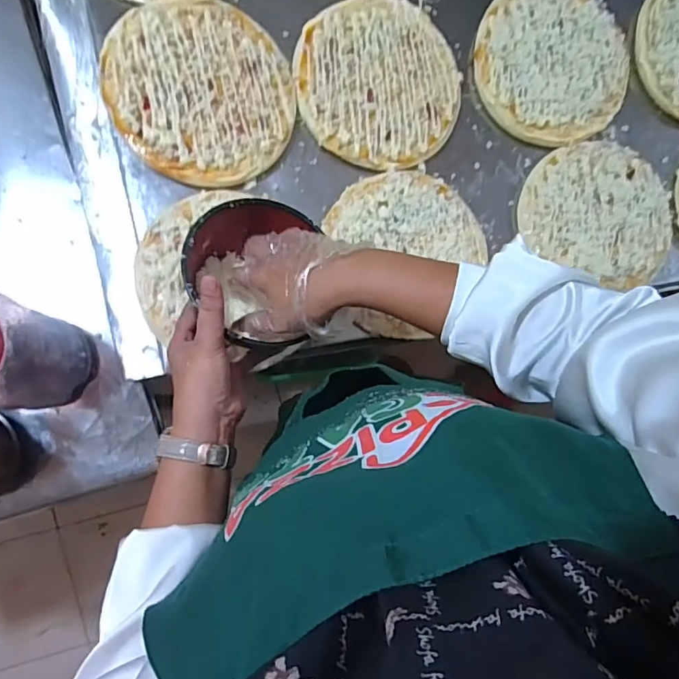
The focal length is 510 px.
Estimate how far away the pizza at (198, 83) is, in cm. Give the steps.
Opposite edges: (101, 94), (295, 95)
Real span ≈ 21.6 cm
Apparent span = √((295 - 101)² + (95 - 94)²) = 194 px
Distance = focal length × real span / apparent span = 510 × 21.6 / 194 = 56.8 cm
